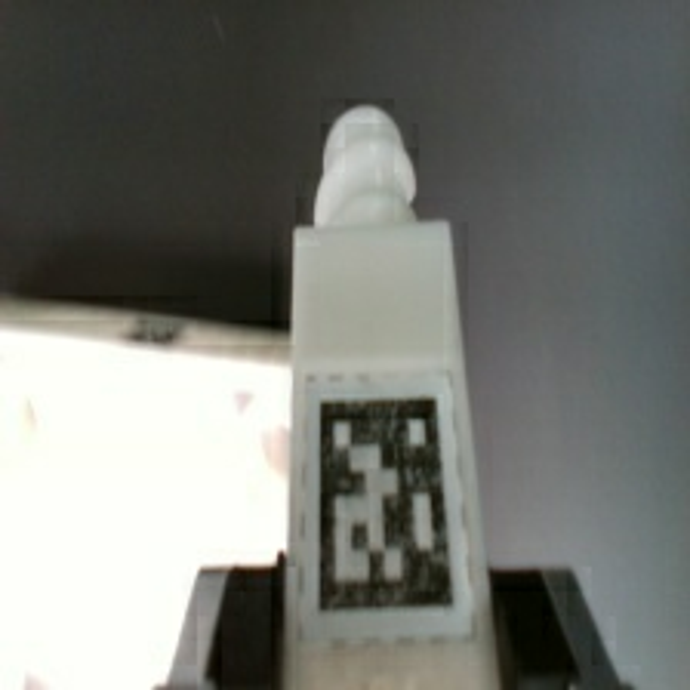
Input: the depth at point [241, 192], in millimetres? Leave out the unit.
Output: 216
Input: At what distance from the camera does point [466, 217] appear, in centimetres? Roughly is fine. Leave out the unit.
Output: 21
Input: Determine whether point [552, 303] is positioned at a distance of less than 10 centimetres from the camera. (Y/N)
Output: N
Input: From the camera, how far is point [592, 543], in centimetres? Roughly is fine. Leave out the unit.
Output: 22
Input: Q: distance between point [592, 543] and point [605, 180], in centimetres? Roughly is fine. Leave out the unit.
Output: 9
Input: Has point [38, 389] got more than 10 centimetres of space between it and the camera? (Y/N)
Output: Y
